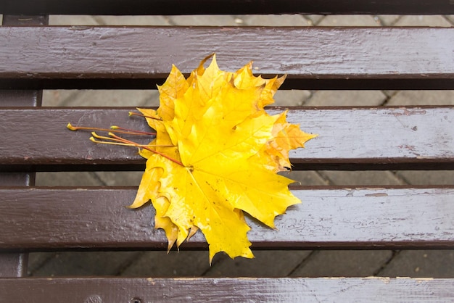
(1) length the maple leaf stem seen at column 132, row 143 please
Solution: about 92 millimetres
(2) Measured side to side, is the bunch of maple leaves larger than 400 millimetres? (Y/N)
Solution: N
